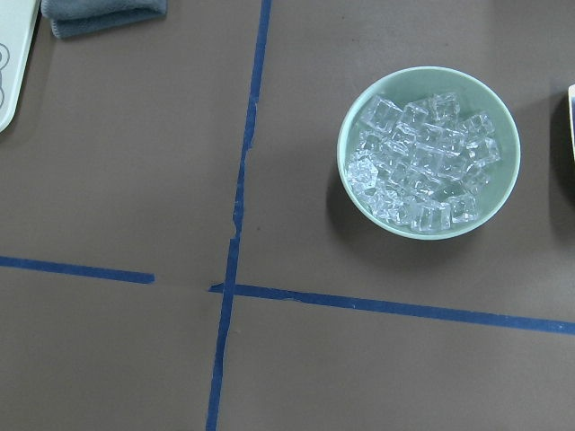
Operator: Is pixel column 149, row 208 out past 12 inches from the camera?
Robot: yes
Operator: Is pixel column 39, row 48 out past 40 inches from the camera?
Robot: no
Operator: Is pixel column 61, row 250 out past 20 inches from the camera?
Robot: no
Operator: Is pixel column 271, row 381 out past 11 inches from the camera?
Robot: yes
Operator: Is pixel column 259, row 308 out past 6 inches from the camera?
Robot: yes
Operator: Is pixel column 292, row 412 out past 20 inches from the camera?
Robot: no
